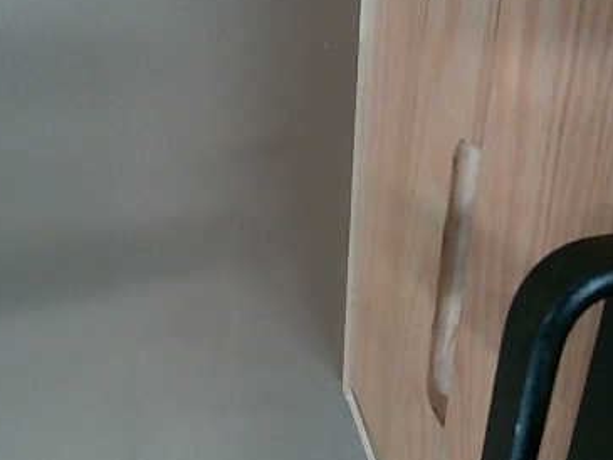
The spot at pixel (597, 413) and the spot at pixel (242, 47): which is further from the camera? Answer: the spot at pixel (242, 47)
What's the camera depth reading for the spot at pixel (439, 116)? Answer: 0.256 m
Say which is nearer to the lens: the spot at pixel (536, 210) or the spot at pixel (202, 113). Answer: the spot at pixel (536, 210)
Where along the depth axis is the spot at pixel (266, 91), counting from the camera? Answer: 0.362 m
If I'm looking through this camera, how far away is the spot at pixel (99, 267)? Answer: 0.387 m
